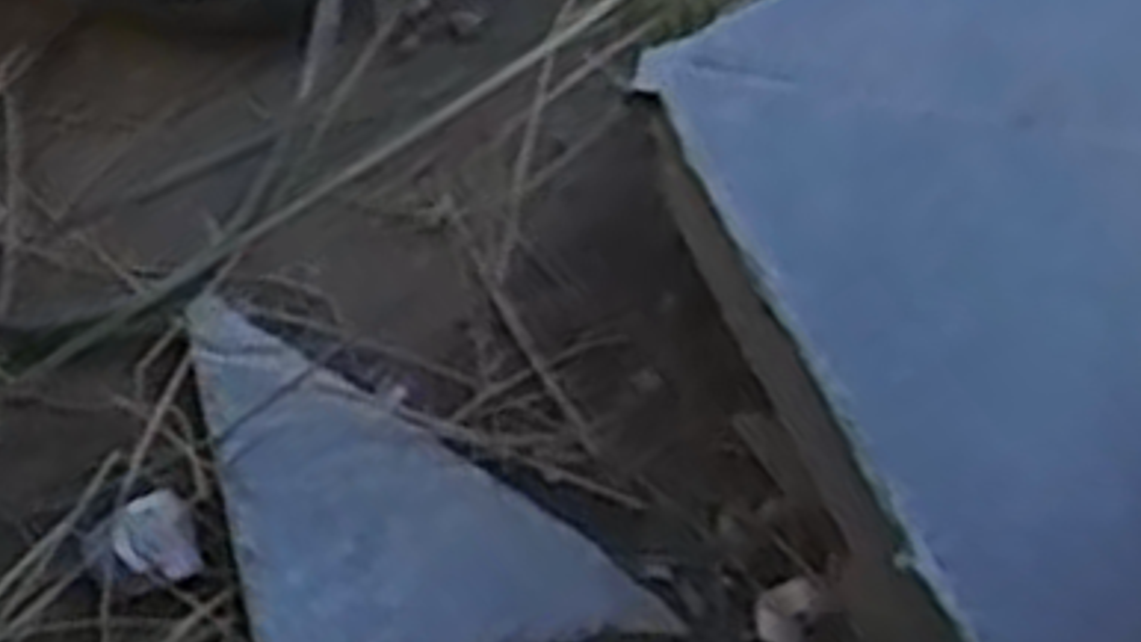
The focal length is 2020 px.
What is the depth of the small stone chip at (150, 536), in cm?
56.8
